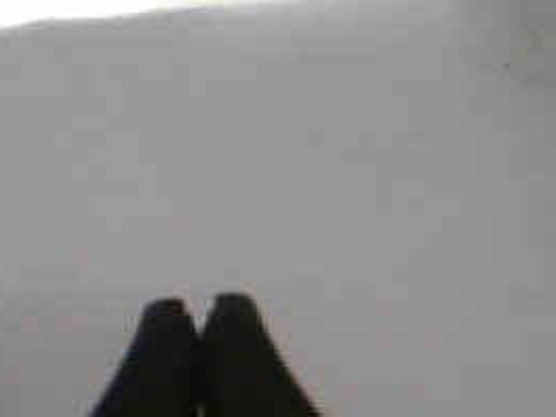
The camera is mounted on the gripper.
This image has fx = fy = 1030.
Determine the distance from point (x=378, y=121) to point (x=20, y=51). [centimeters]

The distance from point (x=378, y=121) to point (x=20, y=51) is 7.2 cm.

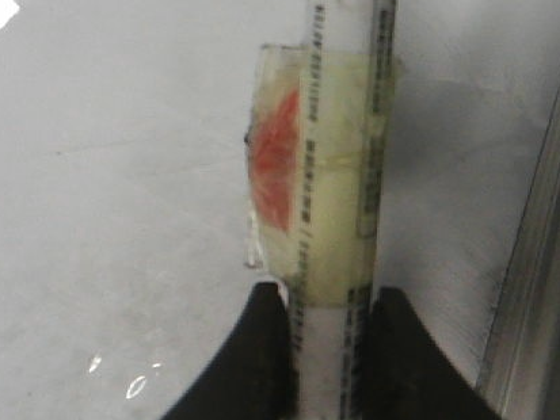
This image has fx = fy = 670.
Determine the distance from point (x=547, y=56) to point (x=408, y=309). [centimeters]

The distance from point (x=547, y=56) to point (x=408, y=309) is 19.0 cm.

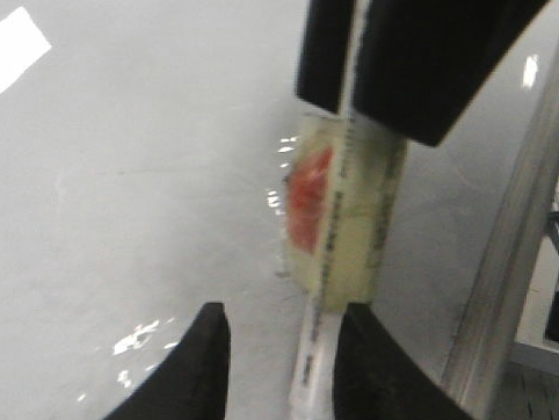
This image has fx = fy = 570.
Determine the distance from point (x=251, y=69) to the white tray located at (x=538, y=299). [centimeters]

The distance from point (x=251, y=69) to the white tray located at (x=538, y=299) is 28.1 cm.

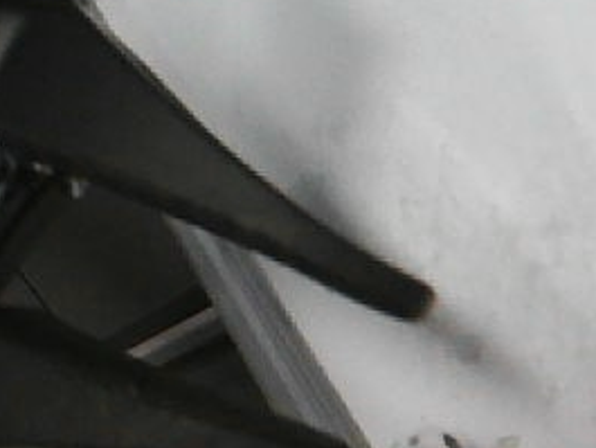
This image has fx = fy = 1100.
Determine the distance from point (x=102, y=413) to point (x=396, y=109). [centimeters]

The distance from point (x=102, y=413) to point (x=396, y=109) is 13.2 cm.

